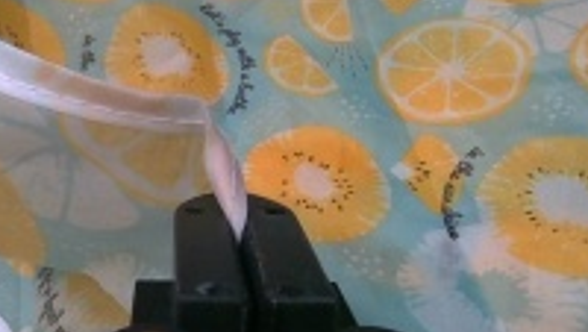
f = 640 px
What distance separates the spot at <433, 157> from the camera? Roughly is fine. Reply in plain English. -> 0.22 m.
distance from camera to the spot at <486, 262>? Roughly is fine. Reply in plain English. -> Estimated at 0.20 m.
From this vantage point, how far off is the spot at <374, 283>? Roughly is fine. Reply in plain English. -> It's about 0.19 m away.
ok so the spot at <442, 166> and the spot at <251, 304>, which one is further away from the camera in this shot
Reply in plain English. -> the spot at <442, 166>
